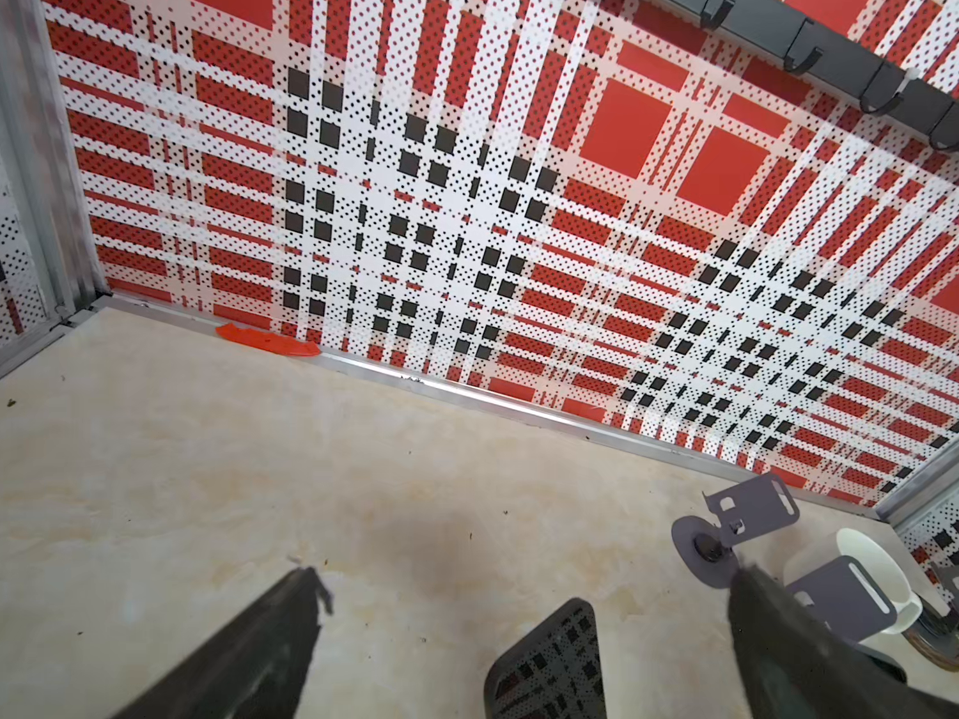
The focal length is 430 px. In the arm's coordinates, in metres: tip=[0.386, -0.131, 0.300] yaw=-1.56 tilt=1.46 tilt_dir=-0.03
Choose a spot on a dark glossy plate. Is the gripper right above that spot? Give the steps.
Dark glossy plate: at (548, 666)
Spot straight below the gripper: below the picture
Error right in the picture ≈ 0.061 m
Error up in the picture ≈ 0.044 m
Picture right, in the arm's axes = (cos(yaw), sin(yaw)) = (cos(-1.56), sin(-1.56)) = (0.011, -1.000)
Picture up, in the arm's axes = (-sin(yaw), cos(yaw)) = (1.000, 0.011)
Move = error right × picture right + error up × picture up = 0.061 × (0.011, -1.000) + 0.044 × (1.000, 0.011) = (0.045, -0.061) m
New position = tip + move = (0.386, -0.131) + (0.045, -0.061) = (0.431, -0.192) m
Length of the move = √(0.045² + (-0.061)²) = 0.076 m
Lined up (within 0.02 m)? 0.076 ≥ 0.02, so no
